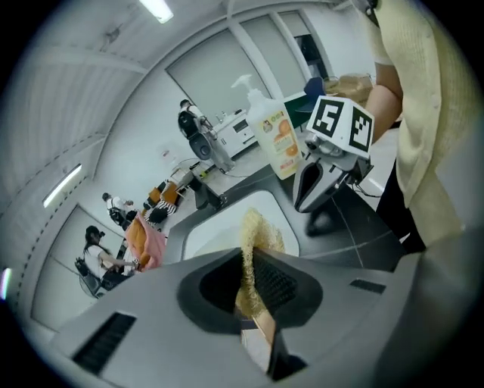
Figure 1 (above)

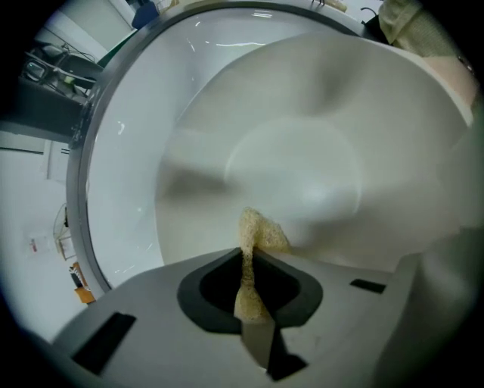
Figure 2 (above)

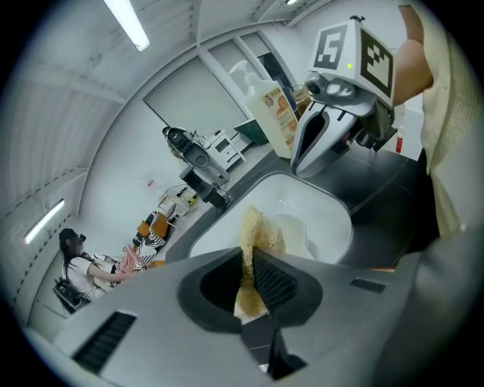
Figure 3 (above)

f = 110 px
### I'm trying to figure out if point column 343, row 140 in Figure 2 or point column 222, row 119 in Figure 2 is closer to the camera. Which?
point column 343, row 140 in Figure 2

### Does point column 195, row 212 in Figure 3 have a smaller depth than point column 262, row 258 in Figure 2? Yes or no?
no

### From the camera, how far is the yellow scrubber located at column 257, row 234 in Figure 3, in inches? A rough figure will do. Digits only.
5

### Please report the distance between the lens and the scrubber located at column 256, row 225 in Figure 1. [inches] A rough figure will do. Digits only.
4

